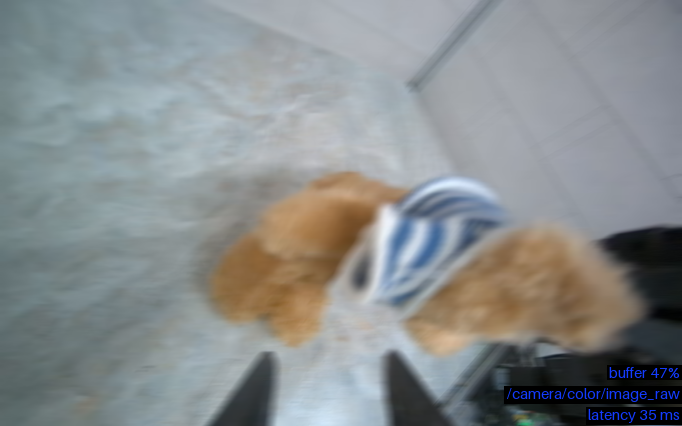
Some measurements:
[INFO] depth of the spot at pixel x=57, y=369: 178 mm
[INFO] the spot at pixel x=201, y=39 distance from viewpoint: 384 mm
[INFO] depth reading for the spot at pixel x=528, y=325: 104 mm
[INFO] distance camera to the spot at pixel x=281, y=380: 254 mm
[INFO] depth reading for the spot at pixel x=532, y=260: 99 mm
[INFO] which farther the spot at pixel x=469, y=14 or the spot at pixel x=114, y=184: the spot at pixel x=469, y=14
